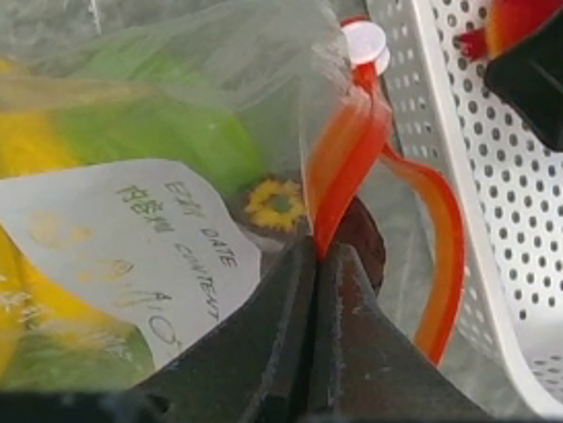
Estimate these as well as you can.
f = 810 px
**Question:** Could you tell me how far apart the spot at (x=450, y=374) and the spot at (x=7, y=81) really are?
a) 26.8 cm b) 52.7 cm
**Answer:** a)

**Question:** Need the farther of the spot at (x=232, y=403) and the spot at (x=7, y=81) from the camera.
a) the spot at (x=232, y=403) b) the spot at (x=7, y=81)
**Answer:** b)

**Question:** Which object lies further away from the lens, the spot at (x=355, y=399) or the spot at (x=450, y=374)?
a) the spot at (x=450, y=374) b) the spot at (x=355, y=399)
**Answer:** a)

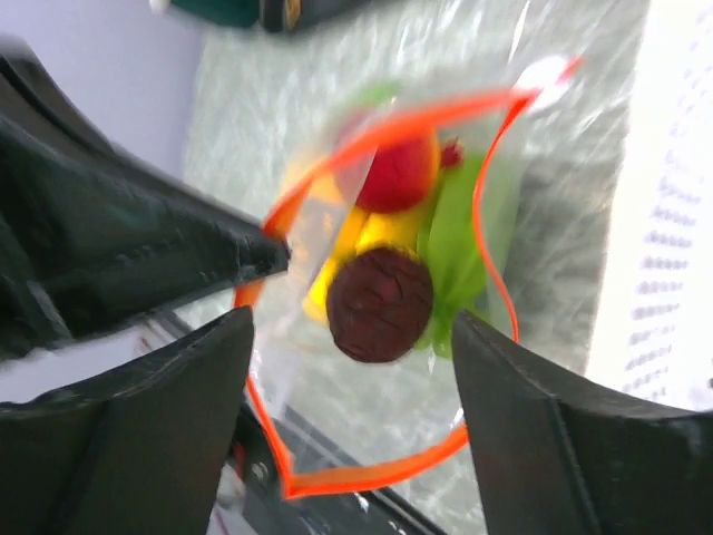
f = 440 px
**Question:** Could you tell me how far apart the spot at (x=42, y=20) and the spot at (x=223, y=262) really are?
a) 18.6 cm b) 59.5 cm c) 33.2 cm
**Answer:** b)

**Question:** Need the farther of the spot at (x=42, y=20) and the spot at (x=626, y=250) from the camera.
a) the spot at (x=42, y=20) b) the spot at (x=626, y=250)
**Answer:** a)

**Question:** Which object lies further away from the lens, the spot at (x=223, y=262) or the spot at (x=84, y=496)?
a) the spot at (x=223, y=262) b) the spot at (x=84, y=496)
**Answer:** a)

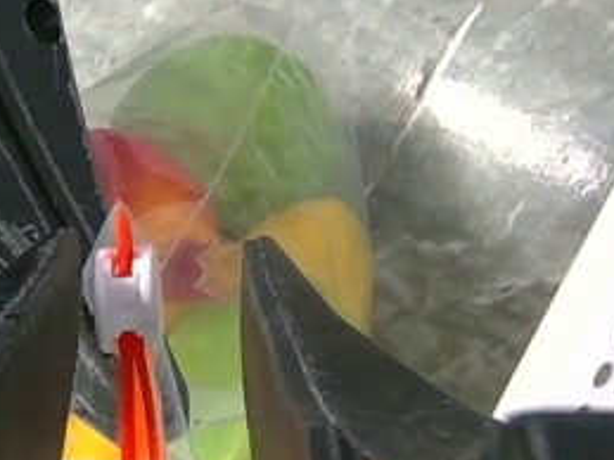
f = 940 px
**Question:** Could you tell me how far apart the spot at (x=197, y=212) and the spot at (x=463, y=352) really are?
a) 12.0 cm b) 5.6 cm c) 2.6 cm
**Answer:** a)

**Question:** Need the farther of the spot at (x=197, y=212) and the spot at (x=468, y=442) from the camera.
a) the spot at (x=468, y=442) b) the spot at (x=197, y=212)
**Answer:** b)

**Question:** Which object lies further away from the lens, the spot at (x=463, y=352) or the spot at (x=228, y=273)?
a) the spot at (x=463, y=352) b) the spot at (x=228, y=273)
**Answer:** a)

